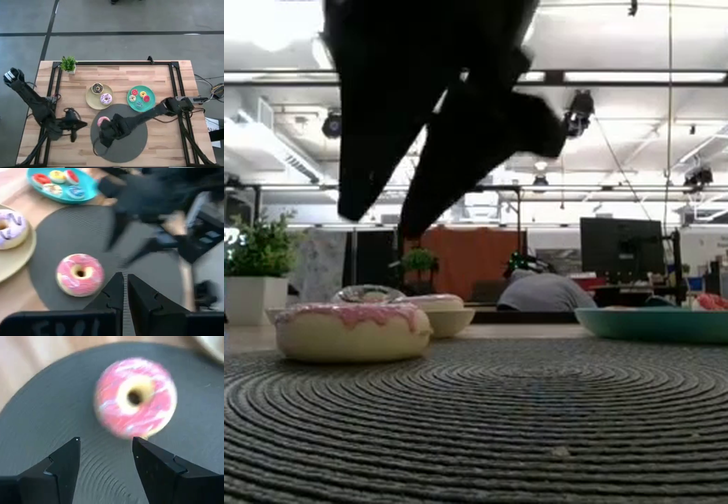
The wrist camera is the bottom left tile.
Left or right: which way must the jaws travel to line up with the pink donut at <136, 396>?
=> Right, that's it.
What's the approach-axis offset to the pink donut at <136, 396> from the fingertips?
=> That'd be 6.1 centimetres.
